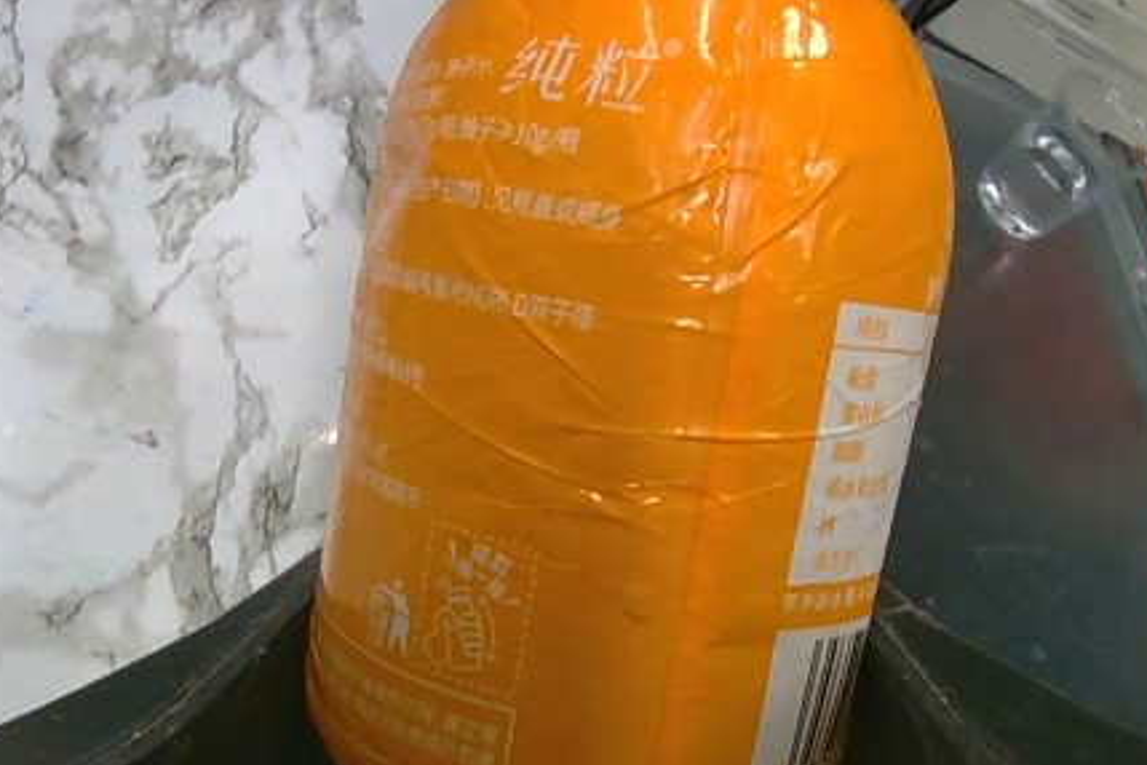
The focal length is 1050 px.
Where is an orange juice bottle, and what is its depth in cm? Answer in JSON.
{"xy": [656, 263], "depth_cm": 8.8}
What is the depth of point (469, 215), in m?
0.091
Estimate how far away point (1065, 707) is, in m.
0.087
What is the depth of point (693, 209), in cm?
8.7
